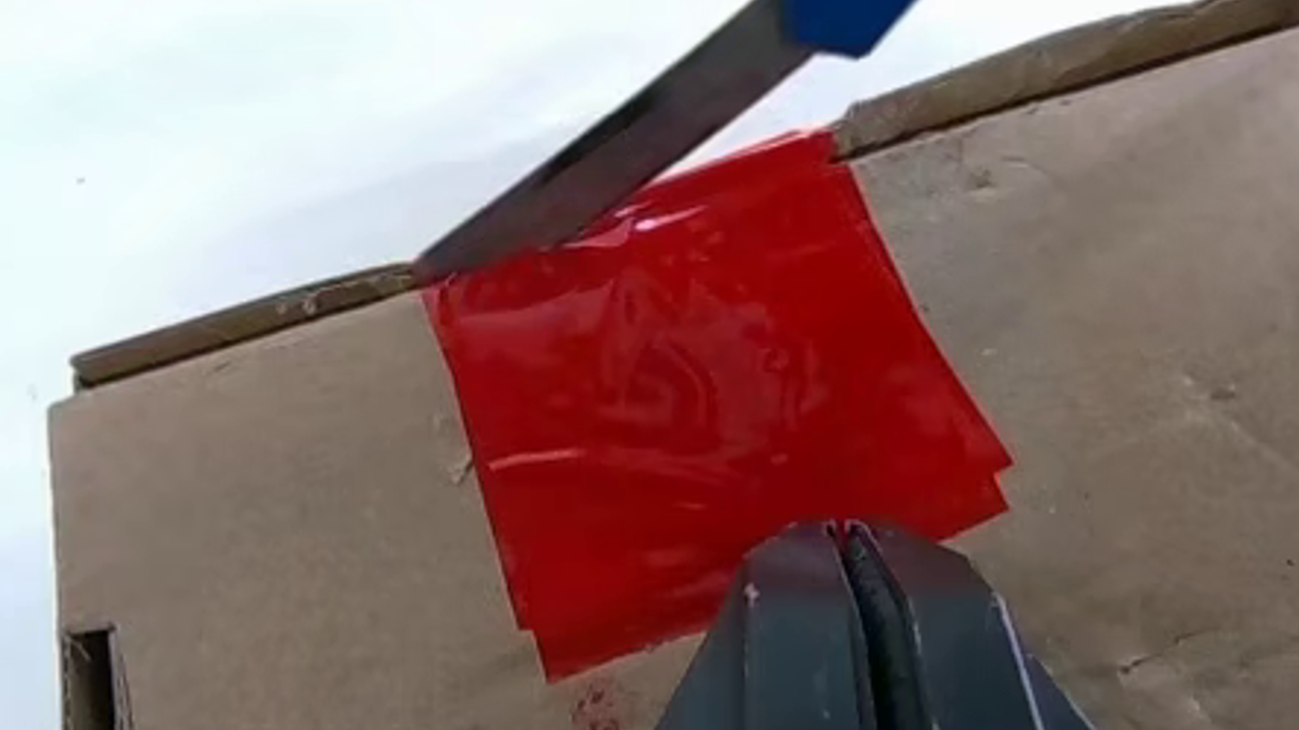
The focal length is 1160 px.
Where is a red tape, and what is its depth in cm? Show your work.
Pixel: (711, 373)
Edge pixels: (480, 478), (917, 317)
Apparent span = sqrt((917 - 480)^2 + (478 - 317)^2) = 466 px
Physical span ≈ 5.0 cm
Distance = focal length * physical span / apparent span = 1160 * 5.0 / 466 = 12.4 cm
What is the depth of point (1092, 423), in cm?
11.7
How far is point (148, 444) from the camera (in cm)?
12.2
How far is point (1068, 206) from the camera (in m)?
0.13
